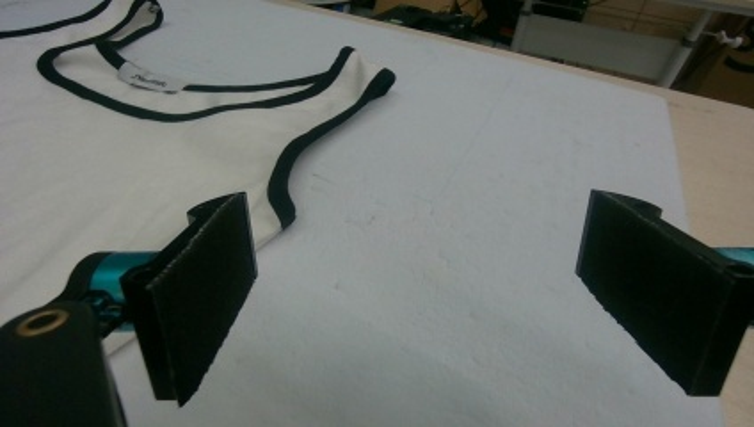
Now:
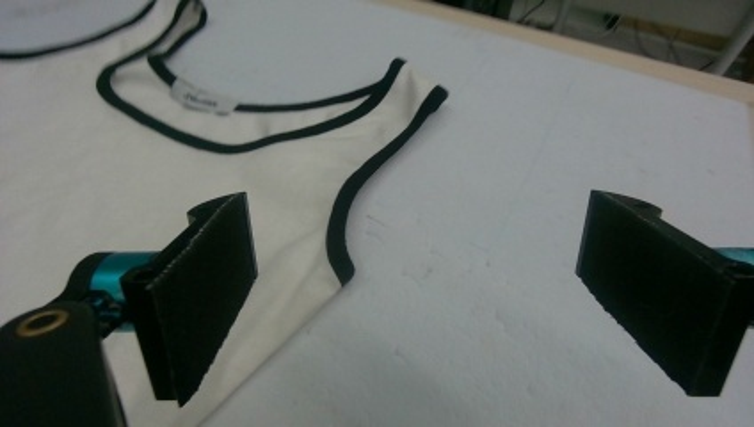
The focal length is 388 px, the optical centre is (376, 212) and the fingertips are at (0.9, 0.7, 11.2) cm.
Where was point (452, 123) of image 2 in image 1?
[399, 103]
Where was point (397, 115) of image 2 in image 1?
[346, 94]
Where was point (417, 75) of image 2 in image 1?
[365, 60]
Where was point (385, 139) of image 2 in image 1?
[333, 112]
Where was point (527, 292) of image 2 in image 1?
[470, 235]
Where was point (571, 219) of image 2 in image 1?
[513, 178]
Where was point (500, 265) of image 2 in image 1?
[444, 213]
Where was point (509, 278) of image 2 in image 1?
[453, 224]
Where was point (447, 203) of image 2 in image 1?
[392, 165]
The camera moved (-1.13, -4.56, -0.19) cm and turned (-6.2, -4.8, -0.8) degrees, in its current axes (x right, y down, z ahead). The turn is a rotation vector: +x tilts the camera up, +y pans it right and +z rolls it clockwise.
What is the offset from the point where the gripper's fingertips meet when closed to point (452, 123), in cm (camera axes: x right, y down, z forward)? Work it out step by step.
In image 1: (399, 103)
Lens distortion: small
Without the rotation = (399, 103) rotated by (6.2, 4.8, 0.8) degrees = (435, 55)
Disparity in y = 55 - 123 = -68 px
Pixels from centre = 55 - 212 = -157 px
Depth = (focal length * move down - pixels from centre * move ahead) / disparity = (388 * (-4.56) - (-157) * (-0.19)) / (-68) = (-1769.28 - 29.83) / (-68) = -1799.11 / (-68) = 26.5 cm
Right of the camera = (x - centre x) * depth / focal length = (452 - 376) * 26.5 / 388 = 5.2 cm
Down from the camera = (y - centre y) * depth / focal length = (123 - 212) * 26.5 / 388 = -6.1 cm
Offset = (right, down, depth) - fingertips = (5.2, -6.1, 26.5) - (0.9, 0.7, 11.2) = (4.3, -6.8, 15.3) cm
Would the fingertips close on that exact spot? no
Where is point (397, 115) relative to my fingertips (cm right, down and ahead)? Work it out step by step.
In image 1: (346, 94)
Lens distortion: small
Without the rotation = (346, 94) rotated by (6.2, 4.8, 0.8) degrees = (380, 47)
Disparity in y = 47 - 115 = -68 px
Pixels from centre = 47 - 212 = -165 px
Depth = (focal length * move down - pixels from centre * move ahead) / disparity = (388 * (-4.56) - (-165) * (-0.19)) / (-68) = (-1769.28 - 31.35) / (-68) = -1800.63 / (-68) = 26.5 cm
Right of the camera = (x - centre x) * depth / focal length = (397 - 376) * 26.5 / 388 = 1.4 cm
Down from the camera = (y - centre y) * depth / focal length = (115 - 212) * 26.5 / 388 = -6.6 cm
Offset = (right, down, depth) - fingertips = (1.4, -6.6, 26.5) - (0.9, 0.7, 11.2) = (0.5, -7.3, 15.3) cm
Would the fingertips close on that exact spot? no
